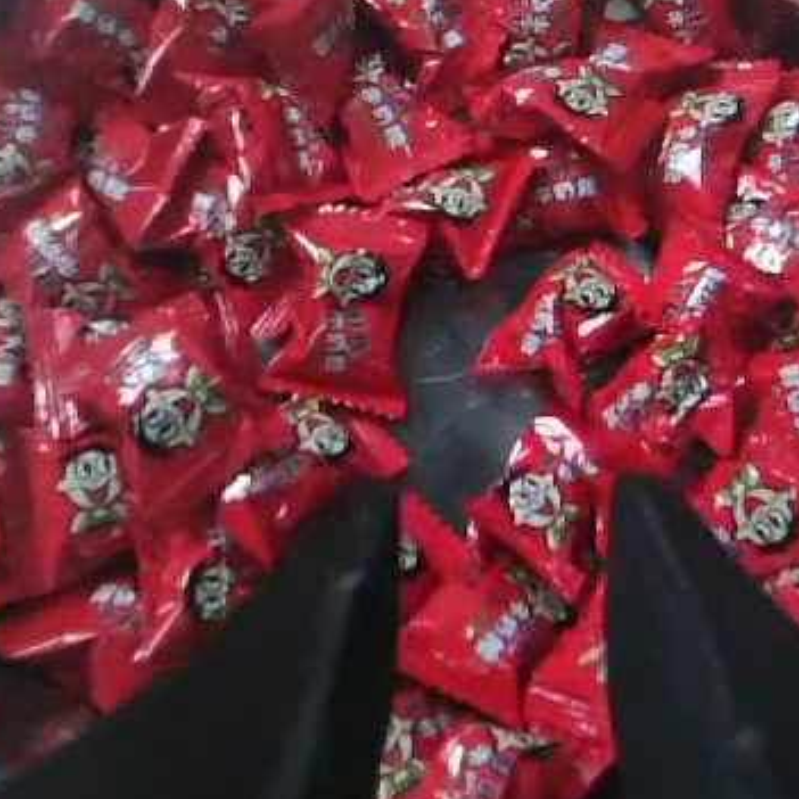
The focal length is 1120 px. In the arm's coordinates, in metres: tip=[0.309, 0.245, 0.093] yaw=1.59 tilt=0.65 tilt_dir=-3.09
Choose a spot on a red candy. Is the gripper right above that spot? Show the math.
Red candy: at (358, 256)
Going straight down, the gripper lands at: (509, 568)
Gap right in the image ~ -0.032 m
Gap up in the image ~ 0.061 m
Image right, in the arm's axes = (cos(yaw), sin(yaw)) = (cos(1.59), sin(1.59)) = (-0.019, 1.000)
Image up, in the arm's axes = (-sin(yaw), cos(yaw)) = (-1.000, -0.019)
Move = gap right * image right + gap up * image up = -0.032 * (-0.019, 1.000) + 0.061 * (-1.000, -0.019) = (-0.060, -0.033) m
New position = tip + move = (0.309, 0.245) + (-0.060, -0.033) = (0.249, 0.212) m
Length of the move = sqrt((-0.060)**2 + (-0.033)**2) = 0.068 m
Lined up (within 0.02 m)? 0.068 >= 0.02, so no
